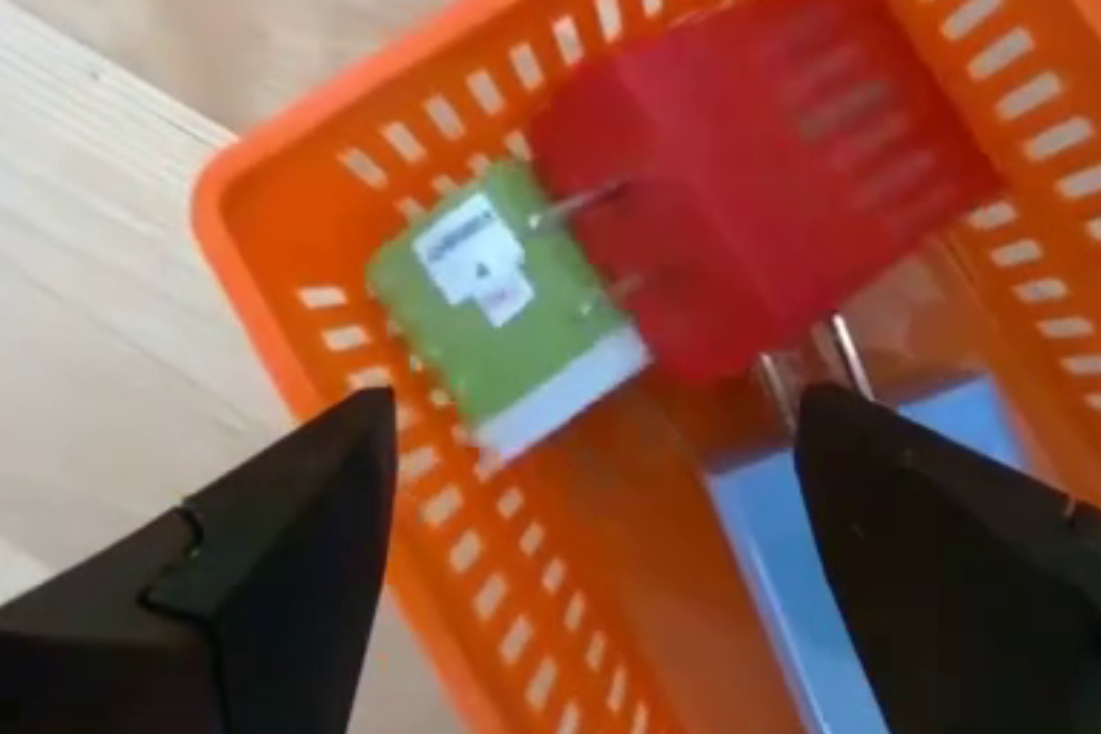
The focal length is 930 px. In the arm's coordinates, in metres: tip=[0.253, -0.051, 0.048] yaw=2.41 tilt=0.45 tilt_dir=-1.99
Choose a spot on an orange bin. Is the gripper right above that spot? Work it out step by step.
Orange bin: pixel (1099, 334)
Spot straight below the gripper: (629, 393)
Gap right in the image ≈ 0.072 m
Gap up in the image ≈ 0.011 m
Image right, in the arm's axes = (cos(yaw), sin(yaw)) = (cos(2.41), sin(2.41)) = (-0.744, 0.668)
Image up, in the arm's axes = (-sin(yaw), cos(yaw)) = (-0.668, -0.744)
Move = gap right * image right + gap up * image up = 0.072 * (-0.744, 0.668) + 0.011 * (-0.668, -0.744) = (-0.061, 0.040) m
New position = tip + move = (0.253, -0.051) + (-0.061, 0.040) = (0.192, -0.011) m
Length of the move = sqrt((-0.061)^2 + 0.040^2) = 0.073 m
Lined up (within 0.02 m)? 0.073 >= 0.02, so no
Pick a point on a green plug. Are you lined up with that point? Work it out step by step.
Green plug: pixel (503, 305)
Spot straight below the gripper: (629, 393)
Gap right in the image ≈ -0.018 m
Gap up in the image ≈ 0.015 m
Image right, in the arm's axes = (cos(yaw), sin(yaw)) = (cos(2.41), sin(2.41)) = (-0.744, 0.668)
Image up, in the arm's axes = (-sin(yaw), cos(yaw)) = (-0.668, -0.744)
Move = gap right * image right + gap up * image up = -0.018 * (-0.744, 0.668) + 0.015 * (-0.668, -0.744) = (0.003, -0.023) m
New position = tip + move = (0.253, -0.051) + (0.003, -0.023) = (0.256, -0.074) m
Length of the move = sqrt(0.003^2 + (-0.023)^2) = 0.023 m
Lined up (within 0.02 m)? 0.023 >= 0.02, so no
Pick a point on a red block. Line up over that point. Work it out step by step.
Red block: pixel (755, 190)
Spot straight below the gripper: (629, 393)
Gap right in the image ≈ 0.019 m
Gap up in the image ≈ 0.032 m
Image right, in the arm's axes = (cos(yaw), sin(yaw)) = (cos(2.41), sin(2.41)) = (-0.744, 0.668)
Image up, in the arm's axes = (-sin(yaw), cos(yaw)) = (-0.668, -0.744)
Move = gap right * image right + gap up * image up = 0.019 * (-0.744, 0.668) + 0.032 * (-0.668, -0.744) = (-0.036, -0.011) m
New position = tip + move = (0.253, -0.051) + (-0.036, -0.011) = (0.217, -0.062) m
Length of the move = sqrt((-0.036)^2 + (-0.011)^2) = 0.038 m
Lined up before moving (within 0.02 m)? 0.038 >= 0.02, so no
